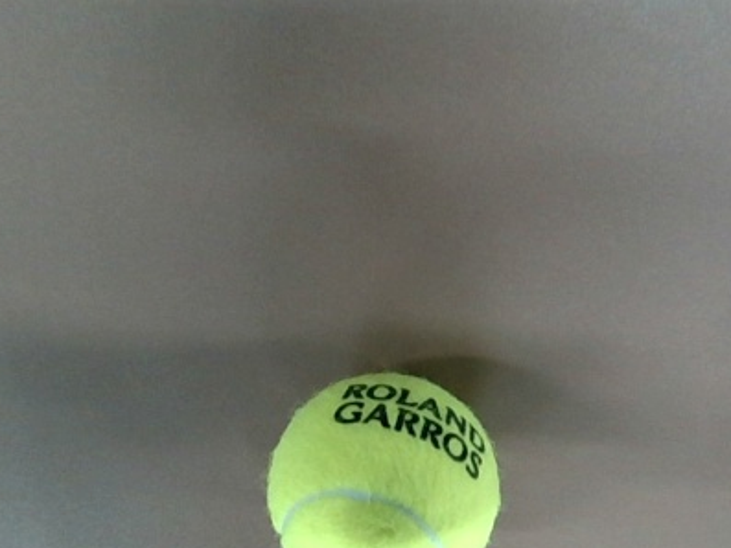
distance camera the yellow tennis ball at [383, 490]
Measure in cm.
17.5 centimetres.

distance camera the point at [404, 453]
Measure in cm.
17.9 centimetres.

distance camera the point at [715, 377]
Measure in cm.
20.7 centimetres.

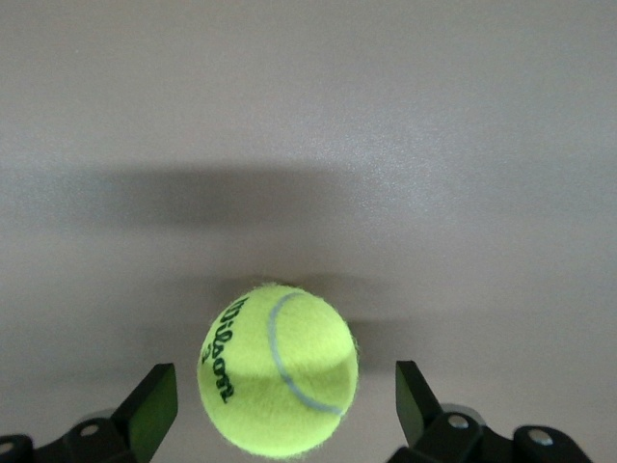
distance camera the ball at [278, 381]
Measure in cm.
13.5 centimetres.

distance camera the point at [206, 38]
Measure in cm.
17.0 centimetres.

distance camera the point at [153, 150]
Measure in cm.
17.7 centimetres.

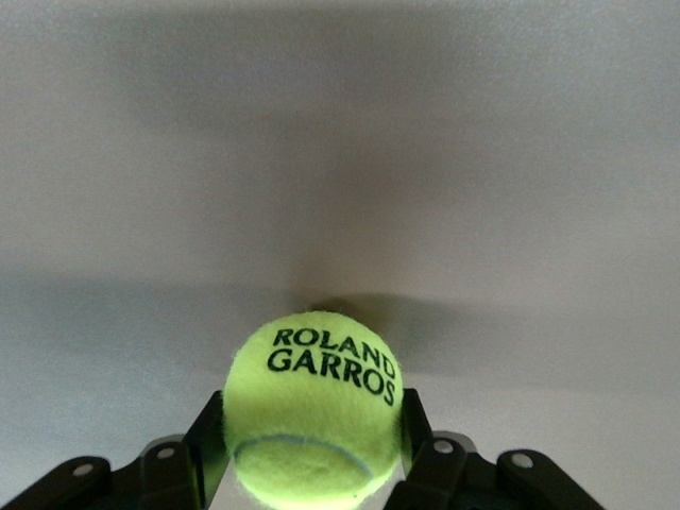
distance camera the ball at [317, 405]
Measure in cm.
11.7 centimetres.

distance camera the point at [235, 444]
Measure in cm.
12.4 centimetres.

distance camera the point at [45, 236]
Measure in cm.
16.3 centimetres.

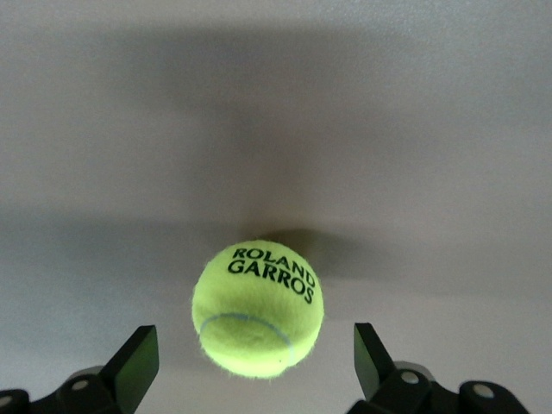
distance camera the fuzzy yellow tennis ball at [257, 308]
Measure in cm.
14.3 centimetres.

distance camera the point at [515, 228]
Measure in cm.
17.2 centimetres.

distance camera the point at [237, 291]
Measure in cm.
14.6 centimetres.

